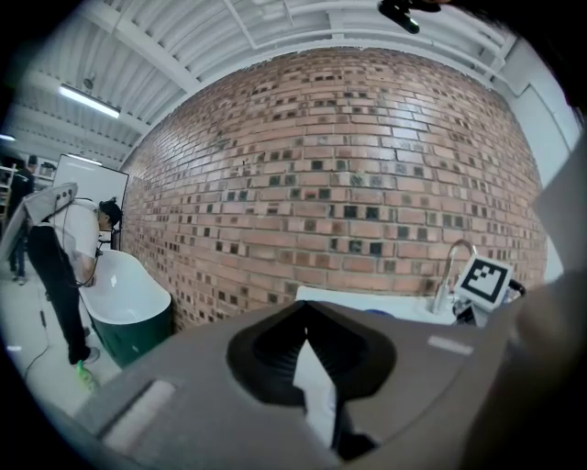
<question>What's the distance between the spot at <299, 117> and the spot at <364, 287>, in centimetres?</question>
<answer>76.1 centimetres</answer>
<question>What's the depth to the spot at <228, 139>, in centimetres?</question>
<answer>62.5 centimetres</answer>
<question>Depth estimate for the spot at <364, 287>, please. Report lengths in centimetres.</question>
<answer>43.6 centimetres</answer>
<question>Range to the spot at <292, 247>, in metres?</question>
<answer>0.508 metres</answer>
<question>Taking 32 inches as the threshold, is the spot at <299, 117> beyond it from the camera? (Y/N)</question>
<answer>N</answer>
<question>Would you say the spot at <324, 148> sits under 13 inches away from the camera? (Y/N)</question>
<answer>N</answer>
